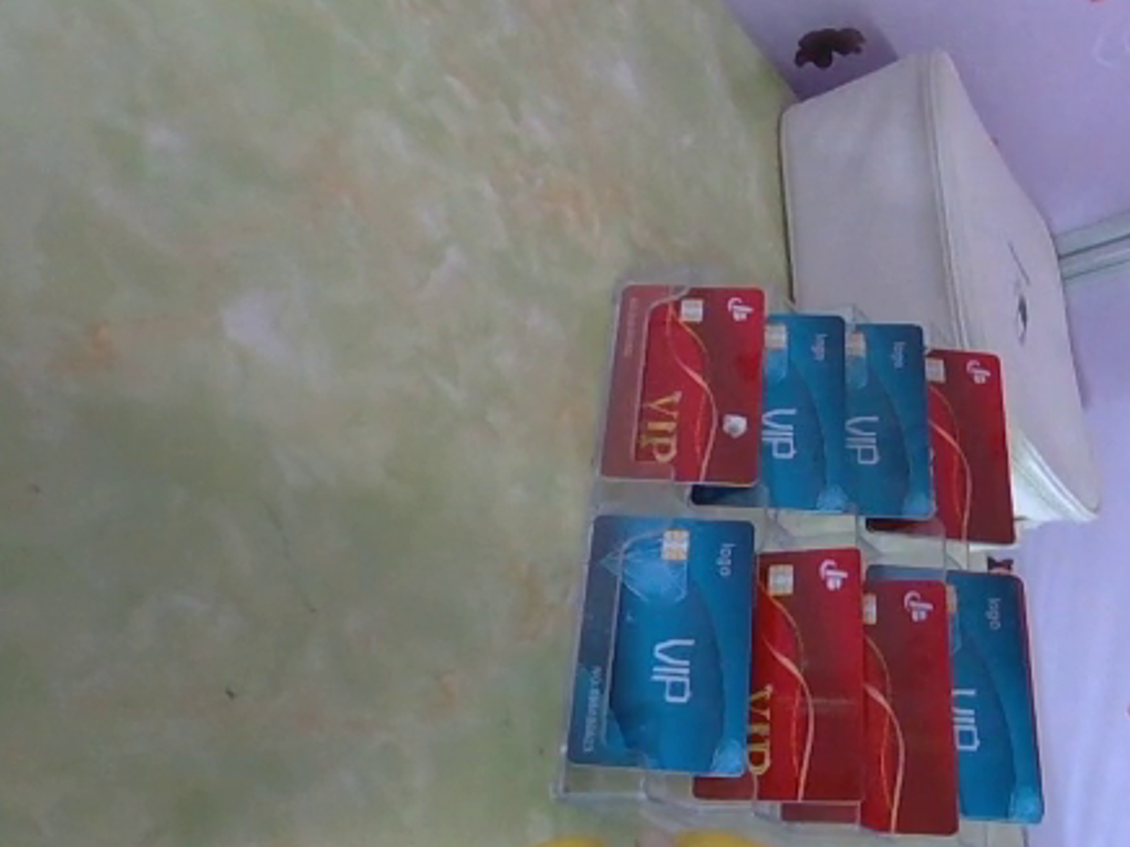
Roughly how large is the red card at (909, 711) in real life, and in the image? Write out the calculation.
True span ≈ 8.4 cm
Edge pixels: (909, 581), (909, 832)
Span in the image = 832 - 581 = 251 px
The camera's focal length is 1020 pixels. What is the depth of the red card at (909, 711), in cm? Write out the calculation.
Depth = focal length · true span / span in the image = 1020 · 8.4 / 251 = 34.1 cm
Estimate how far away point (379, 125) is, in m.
0.302
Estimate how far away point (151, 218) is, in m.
0.232
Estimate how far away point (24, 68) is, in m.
0.214
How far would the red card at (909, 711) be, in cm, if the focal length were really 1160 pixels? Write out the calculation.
Depth = focal length · true span / span in the image = 1160 · 8.4 / 251 = 38.8 cm
